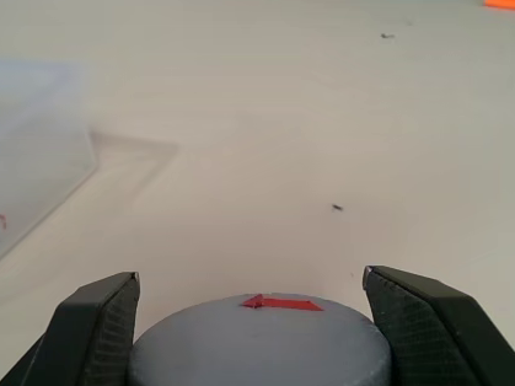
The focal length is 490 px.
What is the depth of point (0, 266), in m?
0.196
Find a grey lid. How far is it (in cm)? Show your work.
Location: (259, 371)
Edge pixels: (129, 379), (390, 379)
Size in the image = 390 - 129 = 261 px
Physical size: about 4.3 cm
Distance = focal length * physical size / size in the image = 490 * 4.3 / 261 = 8.1 cm
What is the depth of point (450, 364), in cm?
6.7
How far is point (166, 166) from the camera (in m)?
0.242
